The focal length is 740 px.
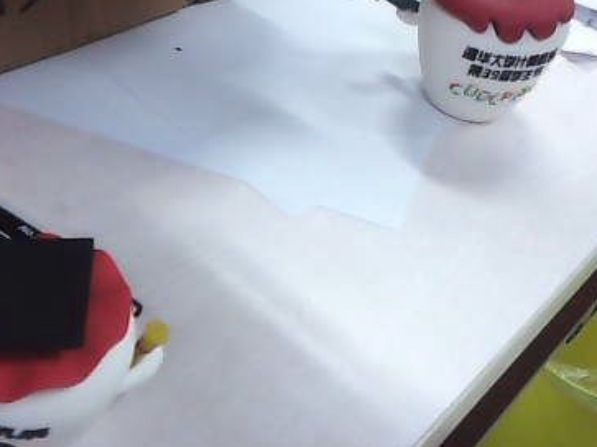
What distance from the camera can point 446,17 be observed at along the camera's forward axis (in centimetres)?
31.4

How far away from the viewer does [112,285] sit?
195 mm

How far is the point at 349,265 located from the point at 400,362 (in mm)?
44

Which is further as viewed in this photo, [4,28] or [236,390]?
[4,28]

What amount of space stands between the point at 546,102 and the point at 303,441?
0.760ft

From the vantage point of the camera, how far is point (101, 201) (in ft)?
0.942

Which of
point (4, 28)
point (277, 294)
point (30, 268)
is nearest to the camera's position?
point (30, 268)

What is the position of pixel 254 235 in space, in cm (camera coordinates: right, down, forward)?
(-1.7, 0.5, 28.3)

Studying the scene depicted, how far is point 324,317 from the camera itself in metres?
0.258

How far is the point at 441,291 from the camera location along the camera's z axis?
0.896ft

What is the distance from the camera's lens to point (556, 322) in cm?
30.5

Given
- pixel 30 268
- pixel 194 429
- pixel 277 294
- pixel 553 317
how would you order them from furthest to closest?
pixel 553 317
pixel 277 294
pixel 194 429
pixel 30 268

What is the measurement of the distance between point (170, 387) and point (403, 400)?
0.239ft

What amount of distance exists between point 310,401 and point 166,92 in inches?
6.82

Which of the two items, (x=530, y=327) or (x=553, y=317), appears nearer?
(x=530, y=327)

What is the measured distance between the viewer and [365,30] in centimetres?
41.0

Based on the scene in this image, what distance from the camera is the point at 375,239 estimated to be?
0.289 metres

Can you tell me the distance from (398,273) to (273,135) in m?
0.092

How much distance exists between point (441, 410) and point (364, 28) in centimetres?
24.2

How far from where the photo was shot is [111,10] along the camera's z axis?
14.33 inches

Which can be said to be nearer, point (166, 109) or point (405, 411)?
point (405, 411)

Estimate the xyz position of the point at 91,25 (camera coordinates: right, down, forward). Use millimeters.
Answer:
(-101, -97, 360)

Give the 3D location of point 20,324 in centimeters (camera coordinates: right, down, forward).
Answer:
(-6.5, 2.4, 17.5)
